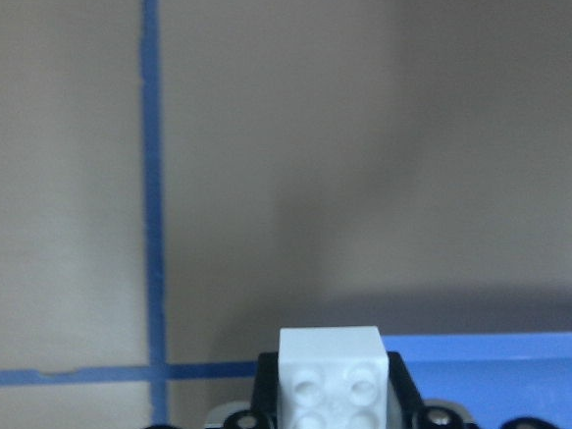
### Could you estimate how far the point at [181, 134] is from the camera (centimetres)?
Approximately 22.4 centimetres.

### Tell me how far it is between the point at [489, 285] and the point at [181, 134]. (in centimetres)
Approximately 18.2 centimetres.

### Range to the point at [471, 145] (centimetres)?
Approximately 23.2 centimetres.

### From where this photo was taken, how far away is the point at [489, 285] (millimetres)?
Approximately 247 millimetres.

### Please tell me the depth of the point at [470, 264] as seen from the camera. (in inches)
Approximately 9.6 inches.

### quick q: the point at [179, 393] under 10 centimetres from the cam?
No.

